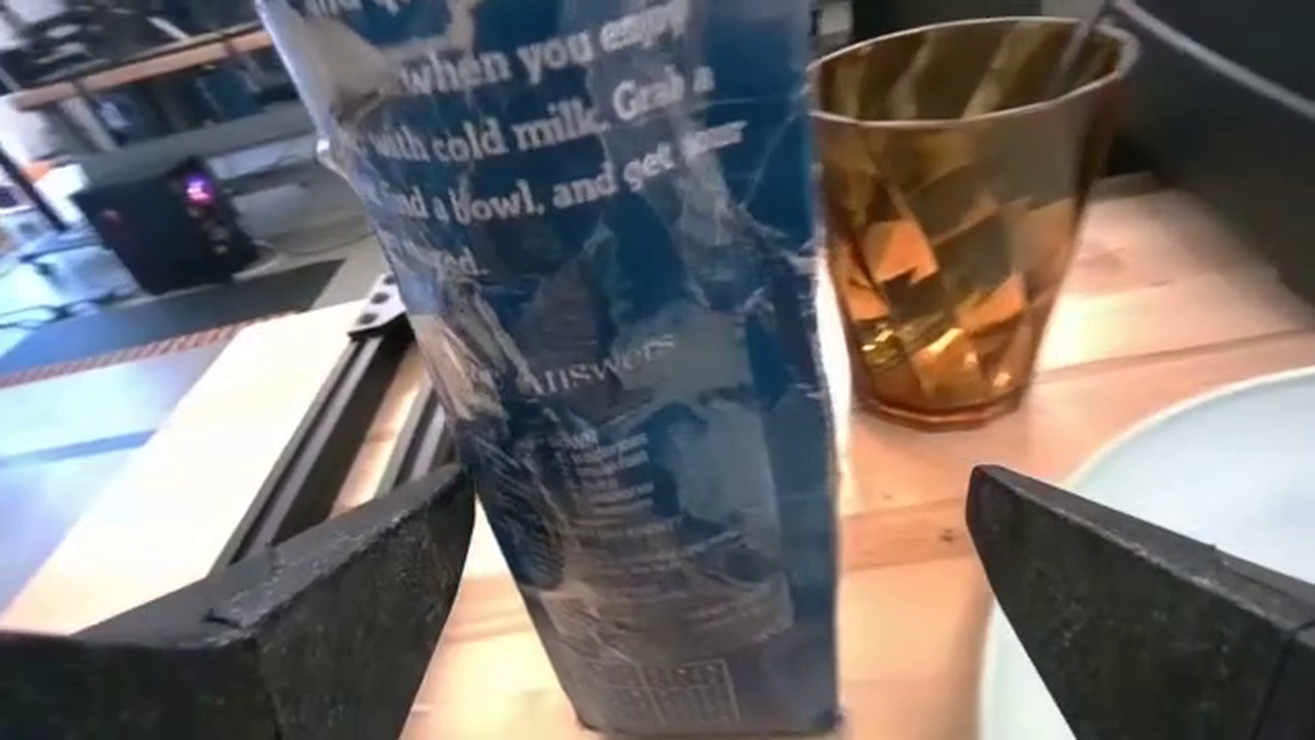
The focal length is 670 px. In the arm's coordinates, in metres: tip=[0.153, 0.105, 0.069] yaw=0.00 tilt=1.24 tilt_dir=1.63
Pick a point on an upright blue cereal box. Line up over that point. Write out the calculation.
Upright blue cereal box: at (640, 412)
Going straight down, the gripper lands at: (725, 492)
Error right in the image ≈ -0.009 m
Error up in the image ≈ -0.002 m
Image right, in the arm's axes = (cos(yaw), sin(yaw)) = (cos(0.00), sin(0.00)) = (1.000, 0.000)
Image up, in the arm's axes = (-sin(yaw), cos(yaw)) = (0.000, 1.000)
Move = error right × image right + error up × image up = -0.009 × (1.000, 0.000) + (-0.002) × (0.000, 1.000) = (-0.009, -0.002) m
Goal = tip + move = (0.153, 0.105) + (-0.009, -0.002) = (0.144, 0.103) m
Length of the move = √((-0.009)² + (-0.002)²) = 0.009 m
Lined up already (within 0.02 m)? 0.009 < 0.02, so yes
